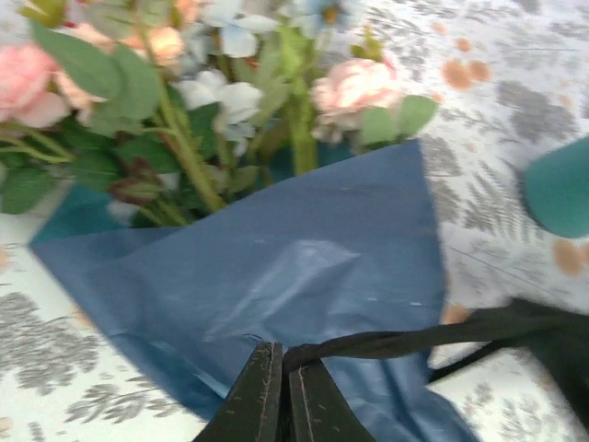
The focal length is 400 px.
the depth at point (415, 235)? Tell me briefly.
Depth: 28.2 centimetres.
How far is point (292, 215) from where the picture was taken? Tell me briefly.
Depth: 24.0 centimetres.
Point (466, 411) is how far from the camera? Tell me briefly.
34.2 centimetres, roughly.
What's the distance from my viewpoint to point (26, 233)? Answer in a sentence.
It's roughly 26.5 centimetres from the lens.
